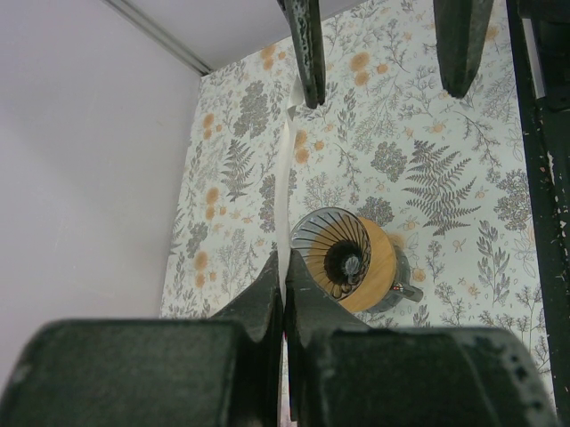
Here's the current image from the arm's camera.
**Question:** Find the depth of the surface at column 147, row 82.
**Answer:** Estimated at 83.3 cm.

**Question:** Which is closer: the surface at column 414, row 264, the surface at column 182, row 306?
**Answer:** The surface at column 414, row 264 is closer to the camera.

**Question:** distance camera the surface at column 92, row 37
**Answer:** Maybe 73.5 cm.

